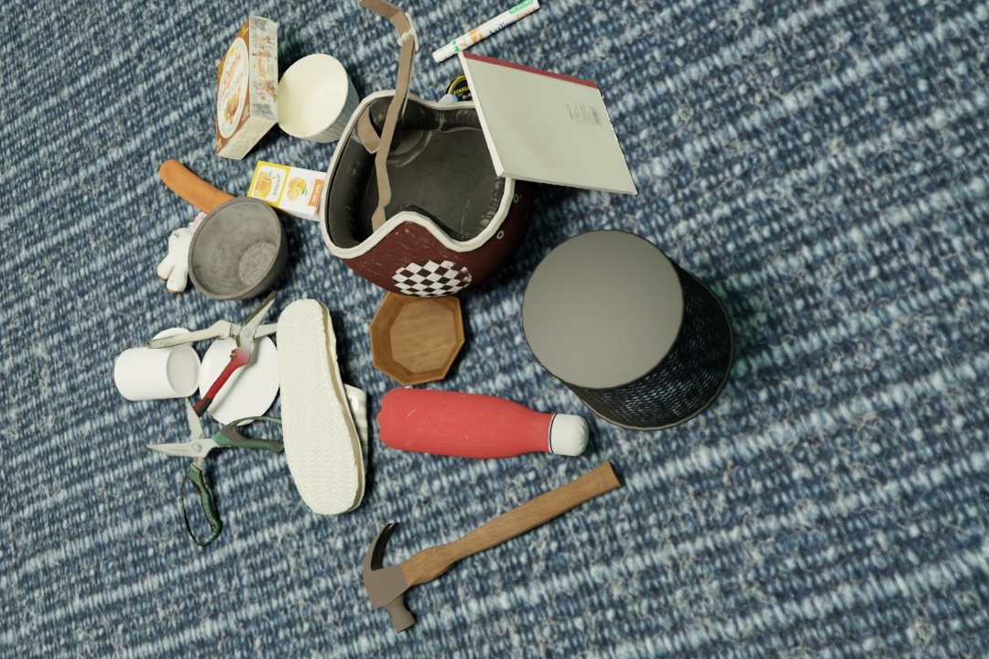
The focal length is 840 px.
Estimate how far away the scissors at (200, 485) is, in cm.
110.4
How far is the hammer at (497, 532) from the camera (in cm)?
94.3
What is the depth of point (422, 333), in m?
1.012
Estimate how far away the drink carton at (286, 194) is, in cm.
113.5
